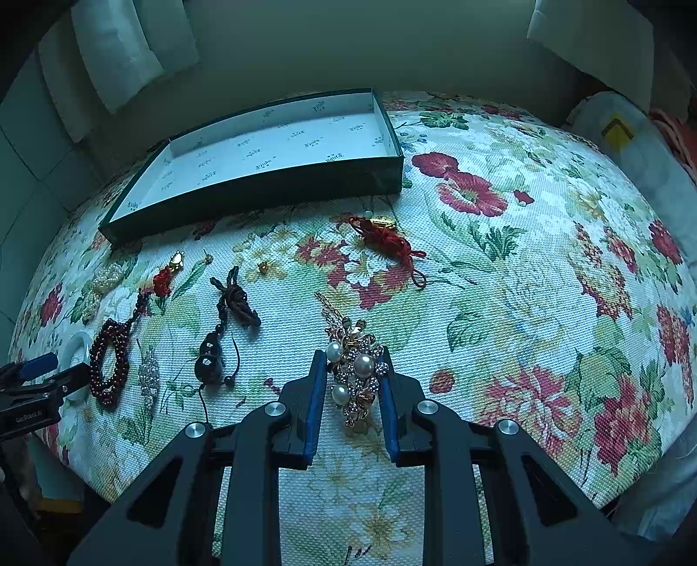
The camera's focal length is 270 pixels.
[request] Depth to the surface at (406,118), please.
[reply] The camera is 11.5 in from the surface at (406,118).
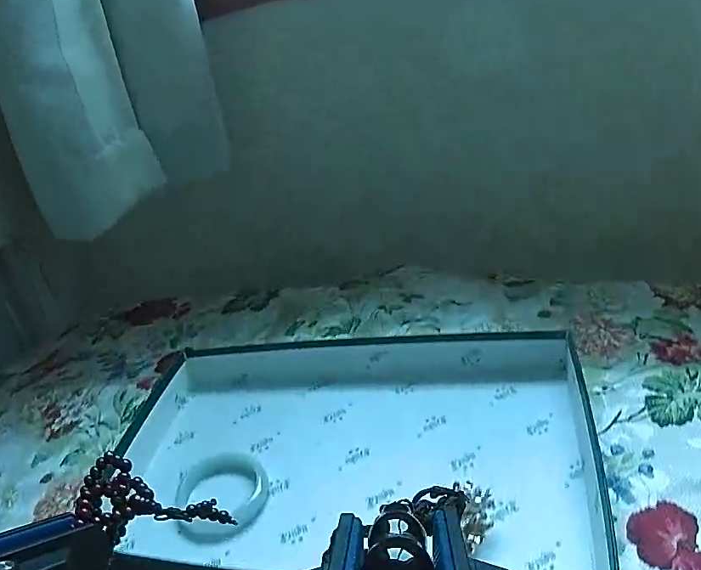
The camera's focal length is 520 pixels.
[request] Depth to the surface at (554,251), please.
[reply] The camera is 22.9 in from the surface at (554,251).
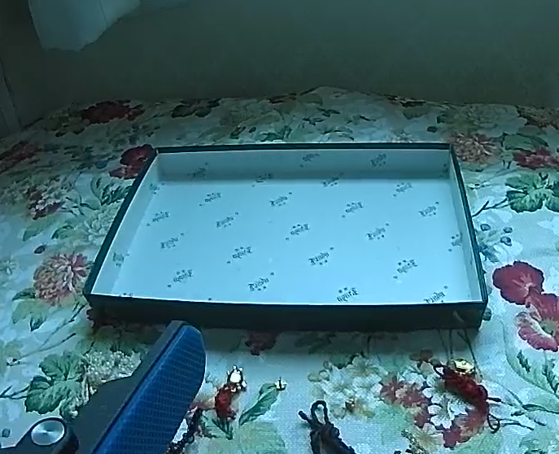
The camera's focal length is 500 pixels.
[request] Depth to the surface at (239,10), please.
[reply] The camera is 26.5 in from the surface at (239,10).
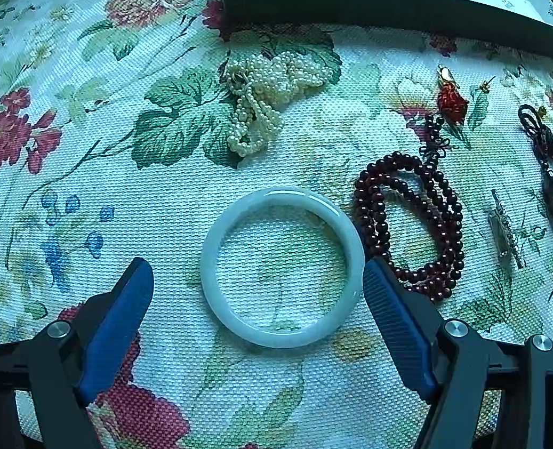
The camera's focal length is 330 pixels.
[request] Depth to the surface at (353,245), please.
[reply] The camera is 5.6 in from the surface at (353,245).
